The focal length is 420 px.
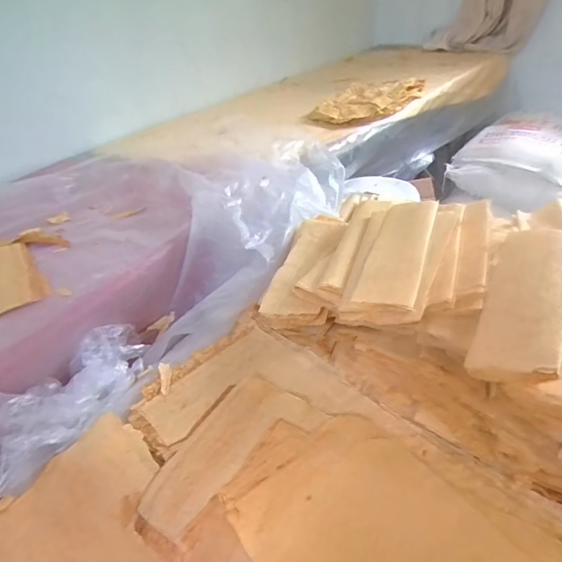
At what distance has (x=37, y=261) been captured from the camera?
942 mm

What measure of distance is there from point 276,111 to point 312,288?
4.054ft

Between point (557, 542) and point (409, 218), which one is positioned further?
point (409, 218)

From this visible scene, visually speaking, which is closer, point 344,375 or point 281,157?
point 344,375

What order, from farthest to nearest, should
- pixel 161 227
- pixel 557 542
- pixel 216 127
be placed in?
1. pixel 216 127
2. pixel 161 227
3. pixel 557 542

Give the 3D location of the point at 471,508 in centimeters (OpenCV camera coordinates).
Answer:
(24.7, 29.5, 54.4)

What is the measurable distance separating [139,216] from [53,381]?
18.20 inches

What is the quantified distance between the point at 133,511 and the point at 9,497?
21.0 cm

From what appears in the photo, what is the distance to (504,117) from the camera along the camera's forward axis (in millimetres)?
2165

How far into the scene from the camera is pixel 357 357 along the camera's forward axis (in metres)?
0.733

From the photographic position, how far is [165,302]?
98.7 centimetres

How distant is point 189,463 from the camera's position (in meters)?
0.636

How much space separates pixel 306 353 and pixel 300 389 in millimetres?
80

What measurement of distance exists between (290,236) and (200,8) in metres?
1.523

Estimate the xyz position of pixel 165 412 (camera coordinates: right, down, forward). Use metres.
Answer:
(-0.200, 0.228, 0.726)

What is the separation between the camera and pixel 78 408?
0.724 meters

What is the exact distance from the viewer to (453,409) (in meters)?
0.622

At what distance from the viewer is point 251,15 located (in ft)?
6.881

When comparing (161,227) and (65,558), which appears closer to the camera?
(65,558)

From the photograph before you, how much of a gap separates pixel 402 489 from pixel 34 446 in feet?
1.798

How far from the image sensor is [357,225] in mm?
818

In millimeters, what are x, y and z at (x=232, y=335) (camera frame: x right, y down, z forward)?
(-99, 112, 856)

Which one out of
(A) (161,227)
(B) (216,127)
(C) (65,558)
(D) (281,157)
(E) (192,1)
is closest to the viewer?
(C) (65,558)
